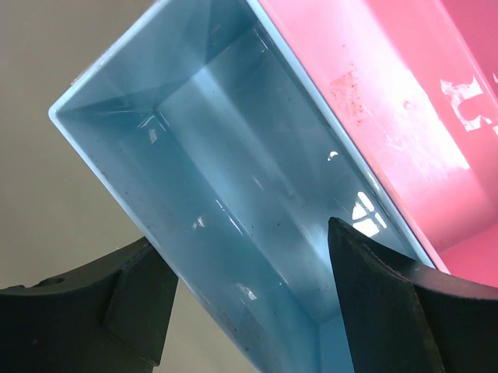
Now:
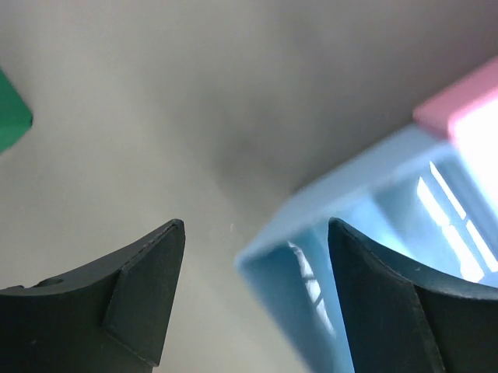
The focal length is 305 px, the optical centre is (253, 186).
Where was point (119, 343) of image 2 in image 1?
on the gripper
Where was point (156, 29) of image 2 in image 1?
out of view
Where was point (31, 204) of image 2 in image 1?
out of view
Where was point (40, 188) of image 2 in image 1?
out of view
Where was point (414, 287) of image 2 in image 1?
on the gripper
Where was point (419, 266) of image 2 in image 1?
on the gripper
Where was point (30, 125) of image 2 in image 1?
out of view
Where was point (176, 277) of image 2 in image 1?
on the gripper
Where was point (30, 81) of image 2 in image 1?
out of view
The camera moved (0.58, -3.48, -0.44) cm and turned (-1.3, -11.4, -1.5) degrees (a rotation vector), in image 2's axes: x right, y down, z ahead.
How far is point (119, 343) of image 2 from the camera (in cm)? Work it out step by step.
Match in image 1: it moves with the camera, so can't triangulate
Estimated depth ≈ 8.2 cm
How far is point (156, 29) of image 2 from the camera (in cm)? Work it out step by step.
Match in image 1: out of view, so can't triangulate
Estimated depth ≈ 16.5 cm
